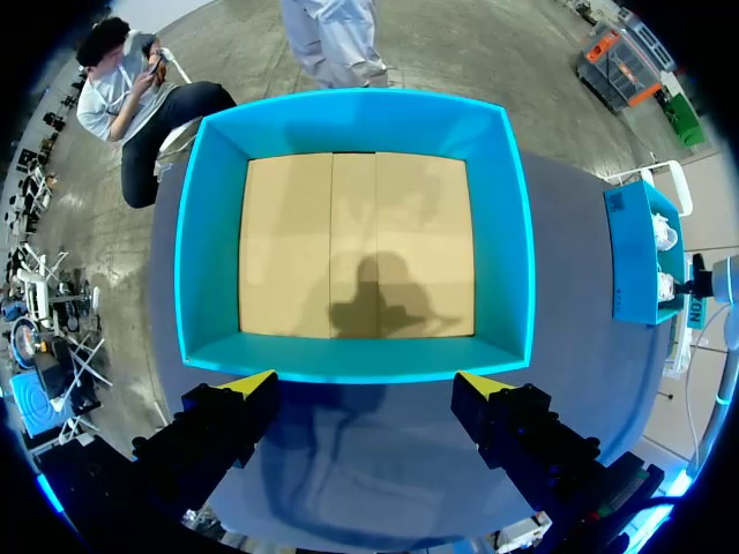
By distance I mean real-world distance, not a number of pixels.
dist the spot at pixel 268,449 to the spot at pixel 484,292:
44.9 cm
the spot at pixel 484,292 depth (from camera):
30.9 cm
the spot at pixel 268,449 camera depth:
34.1 cm
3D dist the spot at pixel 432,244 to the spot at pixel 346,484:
45.3 cm
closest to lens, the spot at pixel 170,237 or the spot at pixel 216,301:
the spot at pixel 216,301
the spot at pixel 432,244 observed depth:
33.9 cm
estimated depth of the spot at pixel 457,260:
33.9 cm
